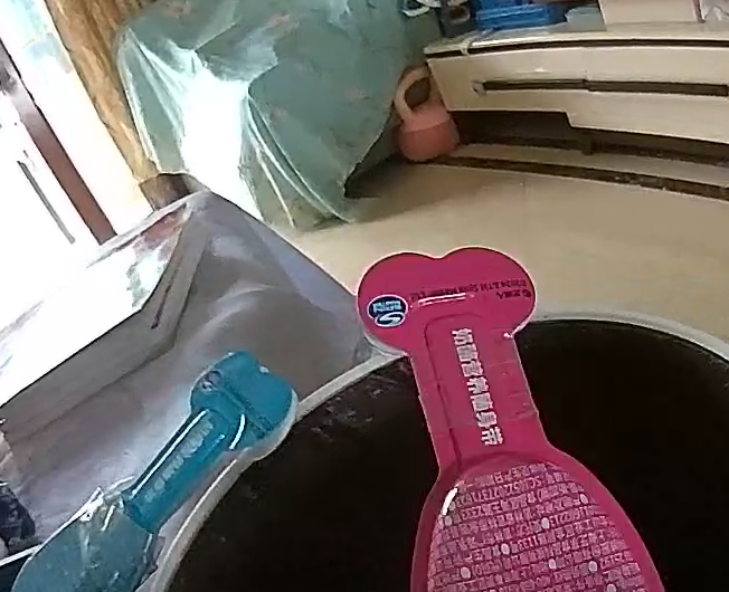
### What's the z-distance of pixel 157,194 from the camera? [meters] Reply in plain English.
Its depth is about 2.21 m.

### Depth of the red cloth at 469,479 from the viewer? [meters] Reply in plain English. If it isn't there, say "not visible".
not visible

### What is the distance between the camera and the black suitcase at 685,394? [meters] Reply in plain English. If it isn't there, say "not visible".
not visible

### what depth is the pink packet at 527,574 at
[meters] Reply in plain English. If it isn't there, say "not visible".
0.10 m.

